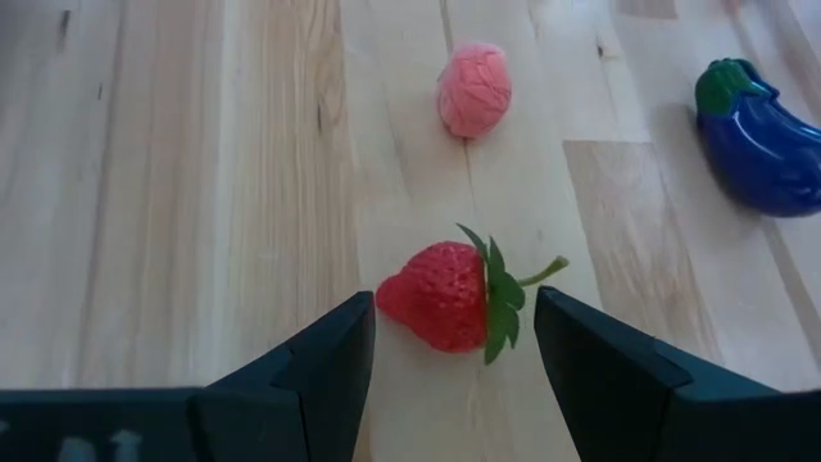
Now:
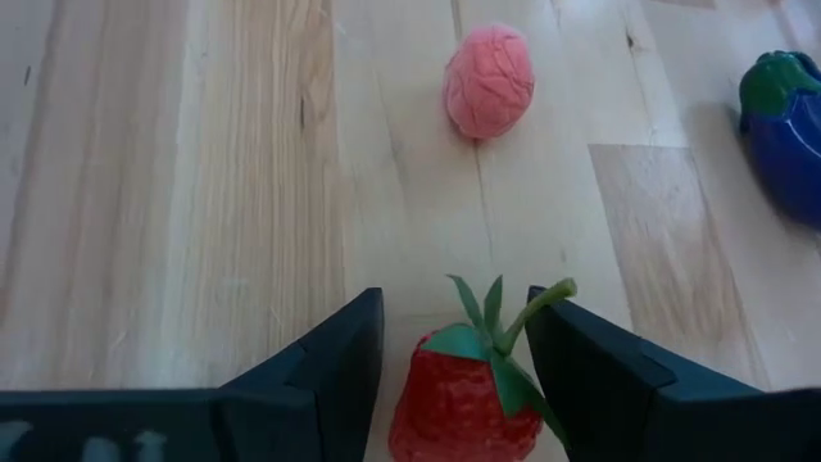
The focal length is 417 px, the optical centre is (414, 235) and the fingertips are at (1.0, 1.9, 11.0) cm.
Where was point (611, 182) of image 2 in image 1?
[582, 174]
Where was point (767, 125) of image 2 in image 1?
[718, 123]
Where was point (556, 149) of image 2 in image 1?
[534, 145]
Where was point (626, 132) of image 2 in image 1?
[596, 130]
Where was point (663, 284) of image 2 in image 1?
[626, 258]
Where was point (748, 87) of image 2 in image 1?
[701, 90]
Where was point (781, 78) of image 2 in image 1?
[728, 82]
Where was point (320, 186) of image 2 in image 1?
[336, 179]
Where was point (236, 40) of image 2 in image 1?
[264, 59]
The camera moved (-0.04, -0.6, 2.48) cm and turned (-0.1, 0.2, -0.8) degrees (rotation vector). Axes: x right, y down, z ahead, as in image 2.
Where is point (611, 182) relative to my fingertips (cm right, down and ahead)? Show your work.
In image 1: (582, 174)
Lens distortion: small
Without the rotation = (582, 174) rotated by (0.1, -0.2, 0.8) degrees = (581, 176)
Disparity in x = 581 - 611 = -30 px
Pixels from centre = 581 - 414 = 167 px
Depth = (focal length × move right - pixels from centre × move ahead) / disparity = (417 × (-0.04) - 167 × 2.48) / (-30) = (-16.68 - 414.16) / (-30) = -430.84 / (-30) = 14.4 cm
Right of the camera = (x - centre x) × depth / focal length = (611 - 414) × 14.4 / 417 = 6.8 cm
Down from the camera = (y - centre y) × depth / focal length = (182 - 235) × 14.4 / 417 = -1.8 cm
From the fingertips = (right, down, depth) - fingertips = (6.8, -1.8, 14.4) - (1.0, 1.9, 11.0) = (5.8, -3.7, 3.4) cm
Would the fingertips close on that exact spot? no
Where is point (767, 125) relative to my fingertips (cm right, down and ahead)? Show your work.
In image 1: (718, 123)
Lens distortion: small
Without the rotation = (718, 123) rotated by (0.1, -0.2, 0.8) degrees = (717, 127)
Disparity in x = 717 - 767 = -50 px
Pixels from centre = 717 - 414 = 303 px
Depth = (focal length × move right - pixels from centre × move ahead) / disparity = (417 × (-0.04) - 303 × 2.48) / (-50) = (-16.68 - 751.44) / (-50) = -768.12 / (-50) = 15.4 cm
Right of the camera ≈ 13.2 cm
Down from the camera ≈ -4.1 cm
From the fingertips = (right, down, depth) - fingertips = (13.2, -4.1, 15.4) - (1.0, 1.9, 11.0) = (12.2, -6.0, 4.4) cm
Would the fingertips close on that exact spot? no
